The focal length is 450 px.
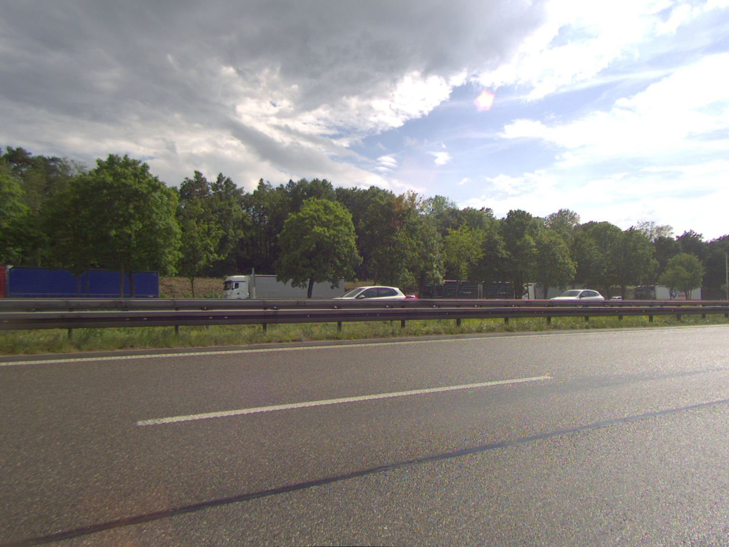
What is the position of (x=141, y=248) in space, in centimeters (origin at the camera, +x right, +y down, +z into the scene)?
(-1796, -194, 3553)

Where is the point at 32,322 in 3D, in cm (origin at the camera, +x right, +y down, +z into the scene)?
(-619, 87, 813)

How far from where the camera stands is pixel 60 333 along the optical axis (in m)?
8.62

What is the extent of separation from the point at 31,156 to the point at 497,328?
8173 centimetres

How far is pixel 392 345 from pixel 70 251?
33.2 meters

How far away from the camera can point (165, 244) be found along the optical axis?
33872 mm

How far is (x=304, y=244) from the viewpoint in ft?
130

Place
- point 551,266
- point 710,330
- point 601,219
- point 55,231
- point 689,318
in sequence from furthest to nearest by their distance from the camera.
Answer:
1. point 601,219
2. point 551,266
3. point 55,231
4. point 689,318
5. point 710,330

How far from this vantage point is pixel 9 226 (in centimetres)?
2864

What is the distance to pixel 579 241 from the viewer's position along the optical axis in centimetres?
6755

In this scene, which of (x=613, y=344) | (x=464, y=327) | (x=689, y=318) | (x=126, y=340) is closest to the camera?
(x=126, y=340)

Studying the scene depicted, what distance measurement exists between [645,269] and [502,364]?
72.7 metres

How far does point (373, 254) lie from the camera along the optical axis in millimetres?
47530

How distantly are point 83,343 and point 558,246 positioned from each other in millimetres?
58421

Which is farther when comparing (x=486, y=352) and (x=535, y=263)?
(x=535, y=263)

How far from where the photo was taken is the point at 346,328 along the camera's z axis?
38.4 ft

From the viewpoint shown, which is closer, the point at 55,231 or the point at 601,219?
the point at 55,231

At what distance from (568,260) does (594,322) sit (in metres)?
45.3

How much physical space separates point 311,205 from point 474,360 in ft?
114

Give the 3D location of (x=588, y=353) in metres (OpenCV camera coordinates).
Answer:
(4.60, 1.59, 9.41)

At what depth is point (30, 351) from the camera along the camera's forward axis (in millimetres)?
7771

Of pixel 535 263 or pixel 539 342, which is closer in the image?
pixel 539 342

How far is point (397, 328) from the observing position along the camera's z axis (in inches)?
468
